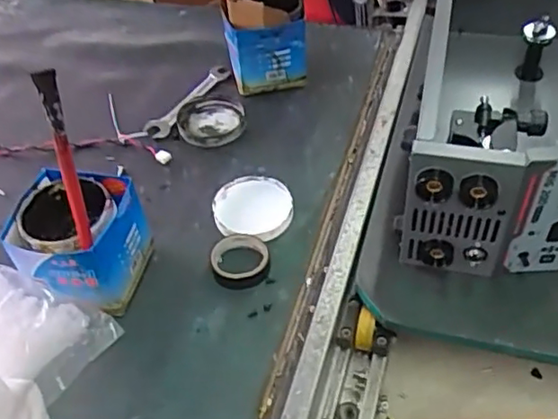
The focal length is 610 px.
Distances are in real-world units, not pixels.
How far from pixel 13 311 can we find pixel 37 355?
50 millimetres

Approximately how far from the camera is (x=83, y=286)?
56.3cm

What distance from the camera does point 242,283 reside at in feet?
2.02

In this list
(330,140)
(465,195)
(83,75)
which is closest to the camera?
(465,195)

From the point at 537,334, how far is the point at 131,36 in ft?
2.25

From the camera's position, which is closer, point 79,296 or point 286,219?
point 79,296

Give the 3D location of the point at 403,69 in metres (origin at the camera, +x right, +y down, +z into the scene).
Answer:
(0.168, -0.189, 0.827)

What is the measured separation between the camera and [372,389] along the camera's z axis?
58.9 centimetres

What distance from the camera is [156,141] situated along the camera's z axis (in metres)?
0.75

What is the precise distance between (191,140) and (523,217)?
0.40 m

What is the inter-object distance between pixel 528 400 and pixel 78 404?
0.42 m

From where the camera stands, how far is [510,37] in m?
0.68

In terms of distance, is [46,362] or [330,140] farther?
[330,140]

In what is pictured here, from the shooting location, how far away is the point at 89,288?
563 millimetres

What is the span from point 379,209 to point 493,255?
0.13 metres

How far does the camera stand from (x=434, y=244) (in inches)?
22.67

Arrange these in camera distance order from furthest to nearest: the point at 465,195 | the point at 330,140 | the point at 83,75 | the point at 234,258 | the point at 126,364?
the point at 83,75
the point at 330,140
the point at 234,258
the point at 126,364
the point at 465,195

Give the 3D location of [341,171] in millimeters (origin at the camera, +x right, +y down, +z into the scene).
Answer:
(72, -44, 706)

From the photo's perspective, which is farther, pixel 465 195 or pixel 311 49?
pixel 311 49

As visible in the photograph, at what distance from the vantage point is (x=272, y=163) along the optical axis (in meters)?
0.74

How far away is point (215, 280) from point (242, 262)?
0.117ft

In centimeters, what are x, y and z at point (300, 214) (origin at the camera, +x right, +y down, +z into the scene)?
(2.4, 0.5, 67.8)

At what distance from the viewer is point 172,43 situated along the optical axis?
2.869ft
